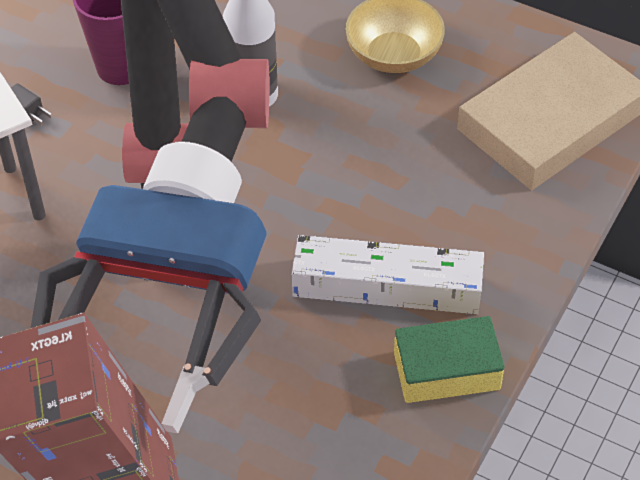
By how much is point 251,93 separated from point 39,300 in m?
0.226

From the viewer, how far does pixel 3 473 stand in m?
1.307

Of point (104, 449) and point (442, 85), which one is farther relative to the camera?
point (442, 85)

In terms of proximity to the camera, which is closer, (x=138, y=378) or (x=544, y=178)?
(x=138, y=378)

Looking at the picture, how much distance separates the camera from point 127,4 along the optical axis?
1.232 m

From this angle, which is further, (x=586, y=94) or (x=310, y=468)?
(x=586, y=94)

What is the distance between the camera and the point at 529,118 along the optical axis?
1.509 metres

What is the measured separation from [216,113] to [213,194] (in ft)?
0.243

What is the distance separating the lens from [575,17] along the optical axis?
204.5 centimetres

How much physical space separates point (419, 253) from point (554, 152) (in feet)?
0.620

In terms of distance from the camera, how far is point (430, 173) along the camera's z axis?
151.2 centimetres

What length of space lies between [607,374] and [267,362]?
1029mm

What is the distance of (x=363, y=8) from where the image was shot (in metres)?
1.613

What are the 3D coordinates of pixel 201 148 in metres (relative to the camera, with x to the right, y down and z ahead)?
(-0.088, -0.068, 1.111)

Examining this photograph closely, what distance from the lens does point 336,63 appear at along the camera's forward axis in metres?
1.608

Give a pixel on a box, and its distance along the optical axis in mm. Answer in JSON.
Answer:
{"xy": [551, 110], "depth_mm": 1515}

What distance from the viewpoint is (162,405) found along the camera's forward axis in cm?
134.7

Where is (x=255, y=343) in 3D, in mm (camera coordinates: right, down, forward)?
(-60, 96, 1387)
